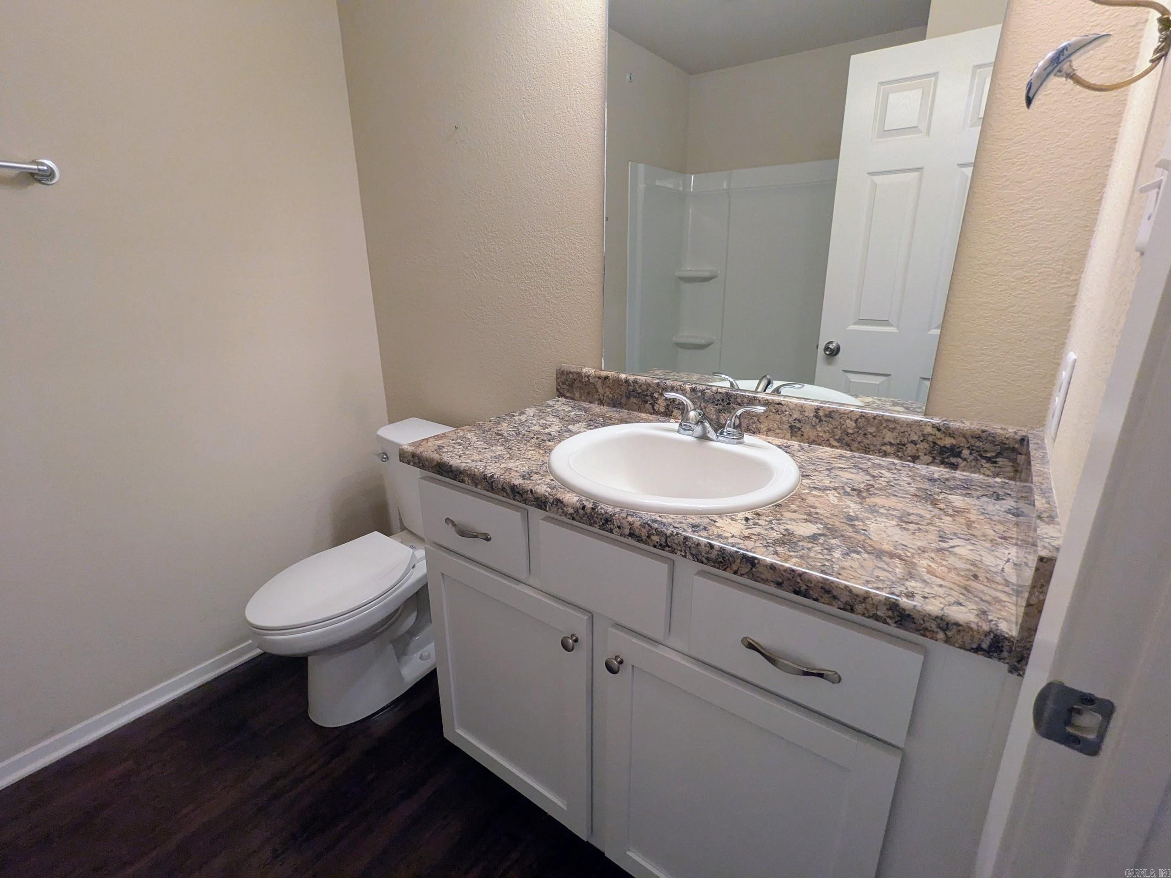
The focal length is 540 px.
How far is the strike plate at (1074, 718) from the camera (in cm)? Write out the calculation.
Endpoints: (1033, 703), (1107, 730)
Physical size ≈ 6.6 cm
Size in pixels = √((1107 - 1033)² + (730 - 703)²) = 79 px
Depth = focal length · physical size / size in pixels = 540 · 6.6 / 79 = 45.1 cm
